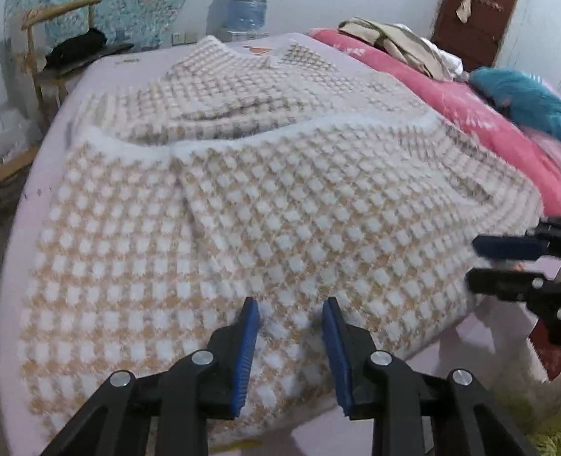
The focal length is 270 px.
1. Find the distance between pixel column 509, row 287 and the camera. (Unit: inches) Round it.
About 4 inches.
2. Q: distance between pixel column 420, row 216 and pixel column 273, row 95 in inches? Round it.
They're about 7 inches apart.
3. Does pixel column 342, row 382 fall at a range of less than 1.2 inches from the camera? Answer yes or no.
No
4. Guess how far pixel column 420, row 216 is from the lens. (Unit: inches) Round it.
I'd estimate 6 inches.
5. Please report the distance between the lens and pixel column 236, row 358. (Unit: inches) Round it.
Its depth is about 3 inches.
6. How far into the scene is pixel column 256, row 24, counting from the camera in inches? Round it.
About 53 inches from the camera.
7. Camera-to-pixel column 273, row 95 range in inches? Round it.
Close to 10 inches.
